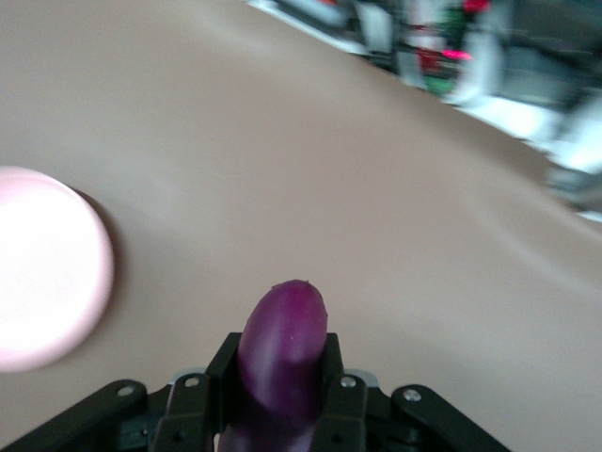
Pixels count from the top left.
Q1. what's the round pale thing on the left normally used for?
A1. probably serving or holding food

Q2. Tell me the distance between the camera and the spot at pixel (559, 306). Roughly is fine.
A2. About 17 inches.

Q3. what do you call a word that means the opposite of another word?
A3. it's called an antonym.

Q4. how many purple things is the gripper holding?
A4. it's holding one purple thing.

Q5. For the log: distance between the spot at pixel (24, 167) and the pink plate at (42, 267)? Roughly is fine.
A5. About 5 inches.

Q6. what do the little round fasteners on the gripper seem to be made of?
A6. they look like they're made of metal.

